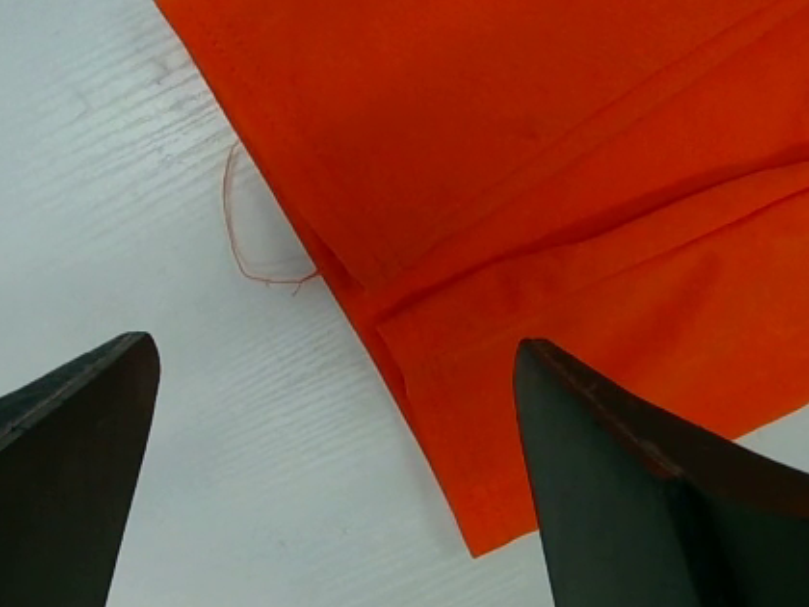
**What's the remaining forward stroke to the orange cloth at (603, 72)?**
approx. 5.1 inches

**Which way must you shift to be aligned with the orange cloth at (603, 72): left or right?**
right

